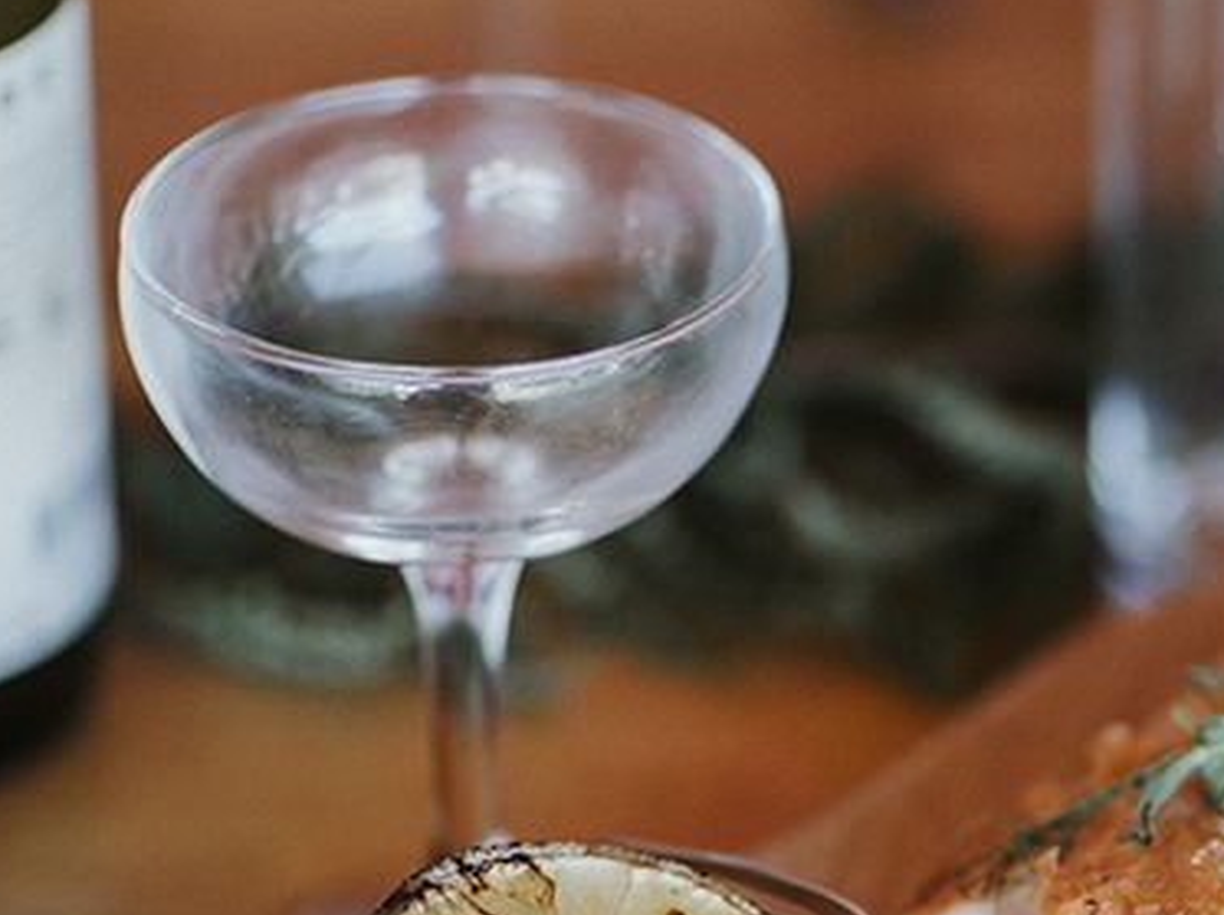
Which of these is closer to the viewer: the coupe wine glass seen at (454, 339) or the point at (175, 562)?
the coupe wine glass seen at (454, 339)

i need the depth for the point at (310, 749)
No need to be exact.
about 88 centimeters

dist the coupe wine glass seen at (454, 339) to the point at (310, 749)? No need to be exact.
about 11 centimeters

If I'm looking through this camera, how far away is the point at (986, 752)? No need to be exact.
about 82 centimeters

